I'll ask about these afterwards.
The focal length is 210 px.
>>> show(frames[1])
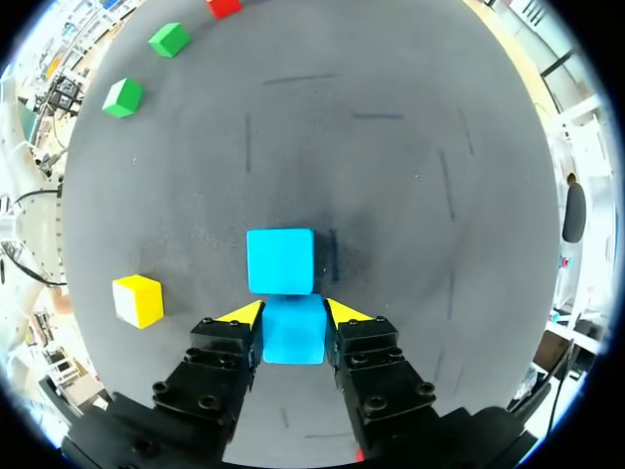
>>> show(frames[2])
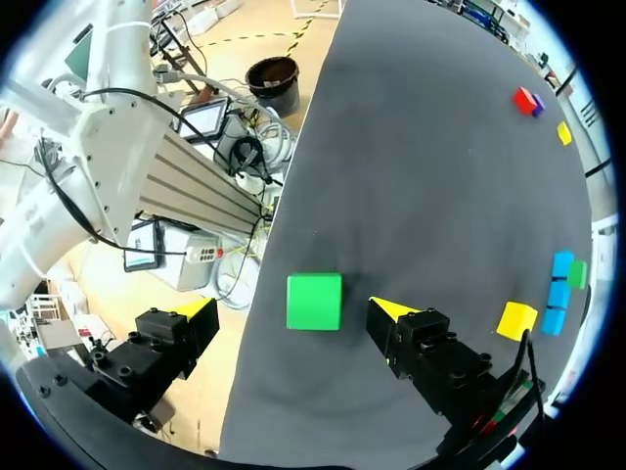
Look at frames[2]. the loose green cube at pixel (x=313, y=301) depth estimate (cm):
10.3
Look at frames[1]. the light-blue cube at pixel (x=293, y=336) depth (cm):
8.7
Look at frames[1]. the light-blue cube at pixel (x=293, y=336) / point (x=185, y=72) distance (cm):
22.1
